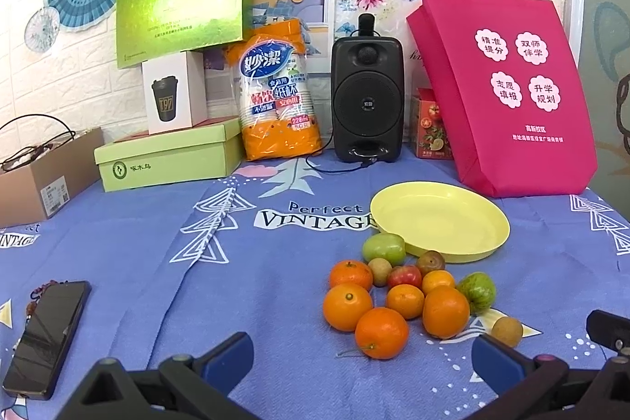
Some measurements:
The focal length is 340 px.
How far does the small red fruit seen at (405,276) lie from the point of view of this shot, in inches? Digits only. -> 13.2
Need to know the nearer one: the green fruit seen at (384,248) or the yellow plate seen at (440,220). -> green fruit
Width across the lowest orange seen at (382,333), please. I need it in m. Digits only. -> 0.042
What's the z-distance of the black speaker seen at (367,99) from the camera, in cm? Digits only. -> 57.8
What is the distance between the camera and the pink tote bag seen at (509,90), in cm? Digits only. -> 53.8
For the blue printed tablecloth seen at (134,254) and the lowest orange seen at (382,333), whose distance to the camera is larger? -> blue printed tablecloth
